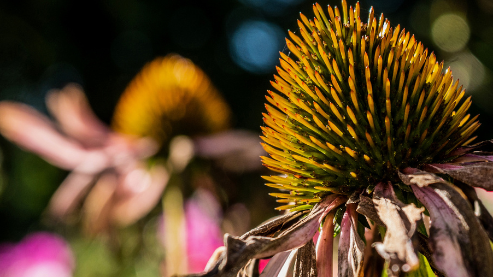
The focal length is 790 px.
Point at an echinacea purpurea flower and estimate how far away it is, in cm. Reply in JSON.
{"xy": [401, 205], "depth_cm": 11.8}
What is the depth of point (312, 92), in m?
0.143
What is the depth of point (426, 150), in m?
0.138
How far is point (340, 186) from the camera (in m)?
0.137
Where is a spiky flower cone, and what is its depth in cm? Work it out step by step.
Position in the image: (357, 107)
Edges: (263, 139), (451, 76)
Span in pixels = √((451 - 263)² + (139 - 76)²) = 198 px
Physical span ≈ 3.5 cm
Distance from the camera = focal length × physical span / span in pixels = 790 × 3.5 / 198 = 14.0 cm
